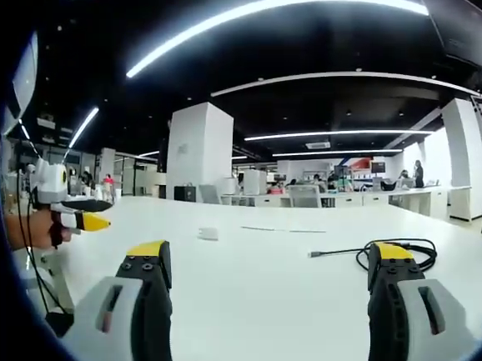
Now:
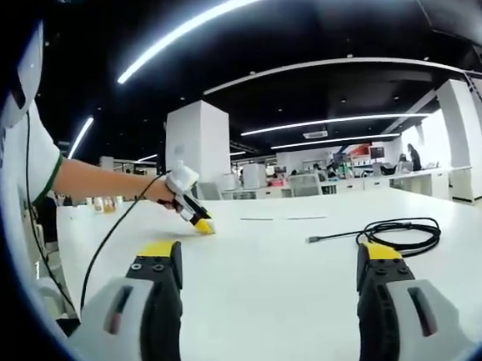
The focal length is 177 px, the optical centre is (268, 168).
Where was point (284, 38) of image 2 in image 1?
[295, 47]
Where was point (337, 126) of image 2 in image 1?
[340, 138]
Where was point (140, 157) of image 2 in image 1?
[142, 152]
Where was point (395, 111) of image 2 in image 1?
[399, 127]
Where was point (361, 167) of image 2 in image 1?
[361, 181]
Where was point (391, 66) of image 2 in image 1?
[398, 82]
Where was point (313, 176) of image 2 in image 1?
[313, 187]
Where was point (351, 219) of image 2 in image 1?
[351, 236]
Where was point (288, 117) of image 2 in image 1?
[293, 126]
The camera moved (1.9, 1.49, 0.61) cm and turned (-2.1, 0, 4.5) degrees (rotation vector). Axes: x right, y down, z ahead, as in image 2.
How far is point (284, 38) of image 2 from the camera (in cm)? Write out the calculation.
Match in image 1: (295, 47)
Lens distortion: too large to triangulate
Estimated depth ~ 202.5 cm
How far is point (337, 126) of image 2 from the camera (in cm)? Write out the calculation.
Match in image 1: (340, 138)
Lens distortion: small
Corrected for the turn = (340, 138) rotated by (2.1, 0, -4.5) degrees = (338, 126)
Parallax in x = 338 - 337 = 1 px, too small to triangulate
Estimated depth ~ 517.6 cm
